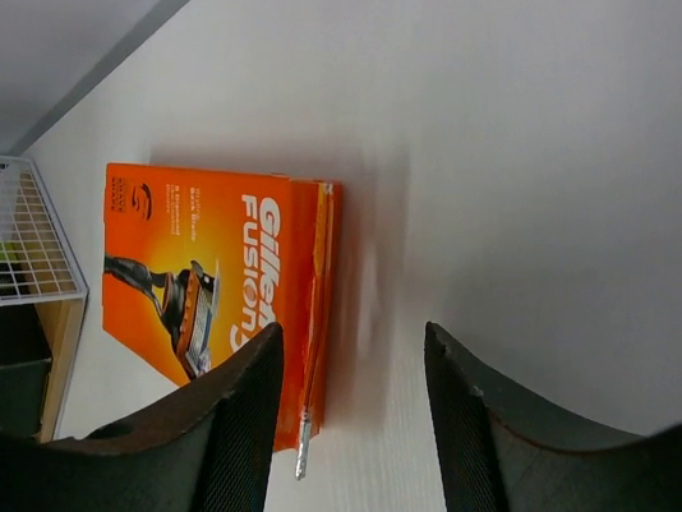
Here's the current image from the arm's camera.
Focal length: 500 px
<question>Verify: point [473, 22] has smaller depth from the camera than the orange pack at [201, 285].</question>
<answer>Yep.</answer>
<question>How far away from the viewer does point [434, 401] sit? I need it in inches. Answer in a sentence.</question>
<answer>Point [434, 401] lies at roughly 5.0 in from the camera.</answer>
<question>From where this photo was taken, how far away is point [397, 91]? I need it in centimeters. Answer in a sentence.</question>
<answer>Point [397, 91] lies at roughly 16.5 cm from the camera.</answer>
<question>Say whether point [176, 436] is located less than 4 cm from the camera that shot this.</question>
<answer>Nope.</answer>
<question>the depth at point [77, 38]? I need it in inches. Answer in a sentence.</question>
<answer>The range from the camera to point [77, 38] is 14.3 in.</answer>
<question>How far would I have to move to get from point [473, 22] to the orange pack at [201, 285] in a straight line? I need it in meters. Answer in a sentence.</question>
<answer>The distance from point [473, 22] to the orange pack at [201, 285] is 0.145 m.</answer>
